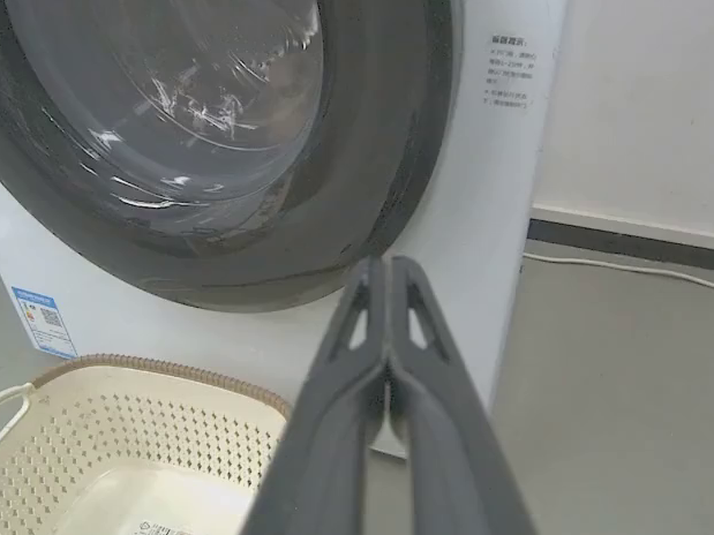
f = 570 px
Operator: Please determine how far apart pixel (153, 341) and pixel (15, 263) are. Use m. Digits only.
Robot: 0.191
Operator: the depth at pixel (153, 341)? Use m. Digits only.
Robot: 0.663
Operator: From pixel (13, 10), how far is pixel (689, 495)? Use m. Digits only.
Robot: 0.837
Operator: How far from the camera would you say pixel (689, 495) is? Use m. Digits only.
Robot: 0.623
Operator: How far from the camera would you say pixel (15, 263) is? Use m. Digits only.
Robot: 0.671
Operator: What's the distance to pixel (13, 10) from the camera position? Use m. Digits only.
Robot: 0.479
